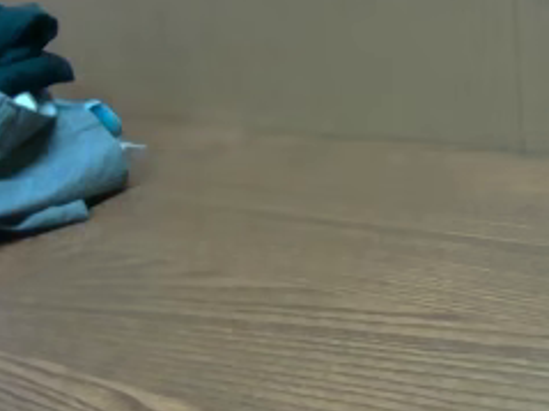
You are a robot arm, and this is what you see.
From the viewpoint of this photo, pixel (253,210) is 616mm away.
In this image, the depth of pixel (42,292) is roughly 555mm.
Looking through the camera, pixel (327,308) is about 464mm away.
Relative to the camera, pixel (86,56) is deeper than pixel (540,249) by 423mm.
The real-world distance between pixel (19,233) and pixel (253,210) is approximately 189mm.
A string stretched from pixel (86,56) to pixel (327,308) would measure 543mm.
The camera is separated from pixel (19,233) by 655mm.
